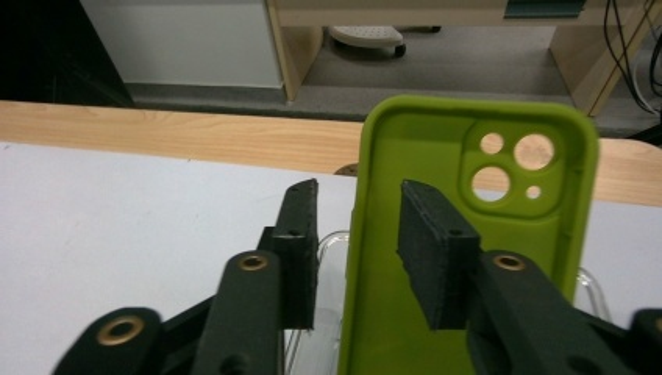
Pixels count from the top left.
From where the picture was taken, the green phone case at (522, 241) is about 12.4 centimeters away.
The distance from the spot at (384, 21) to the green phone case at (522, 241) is 120.5 centimeters.
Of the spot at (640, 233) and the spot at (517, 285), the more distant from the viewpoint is the spot at (640, 233).
